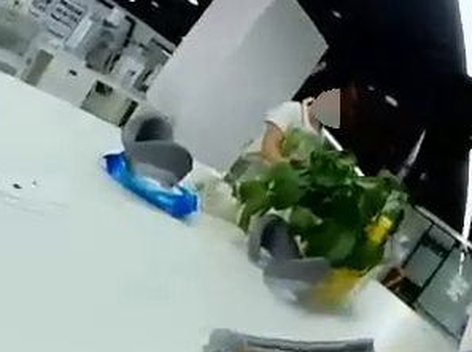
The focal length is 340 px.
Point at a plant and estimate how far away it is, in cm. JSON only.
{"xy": [331, 205], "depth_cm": 59.4}
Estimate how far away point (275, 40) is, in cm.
327.1
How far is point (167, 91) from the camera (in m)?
3.50
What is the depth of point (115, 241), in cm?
34.5
